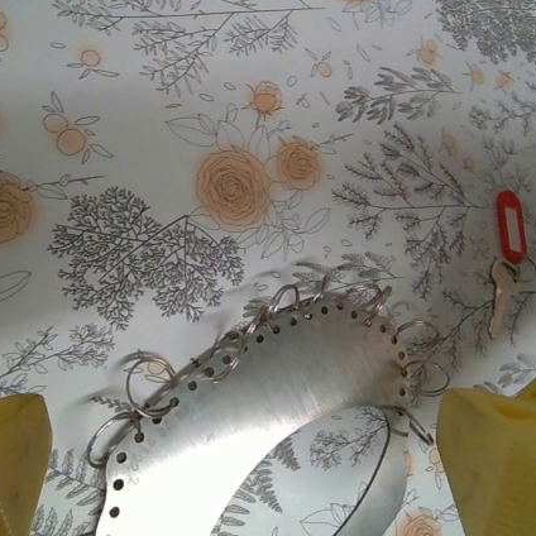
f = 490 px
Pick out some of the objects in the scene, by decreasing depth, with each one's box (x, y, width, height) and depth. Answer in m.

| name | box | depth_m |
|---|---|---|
| red key tag | [497, 190, 30, 74] | 0.320 |
| silver key | [488, 258, 32, 81] | 0.311 |
| metal ring | [364, 286, 28, 40] | 0.263 |
| curved metal plate | [96, 296, 314, 240] | 0.201 |

